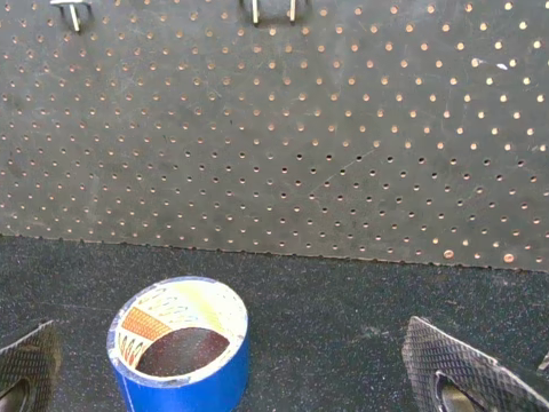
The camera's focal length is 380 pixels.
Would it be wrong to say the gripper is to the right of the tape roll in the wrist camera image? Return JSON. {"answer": "no"}
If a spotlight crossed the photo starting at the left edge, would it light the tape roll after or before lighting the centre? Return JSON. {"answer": "before"}
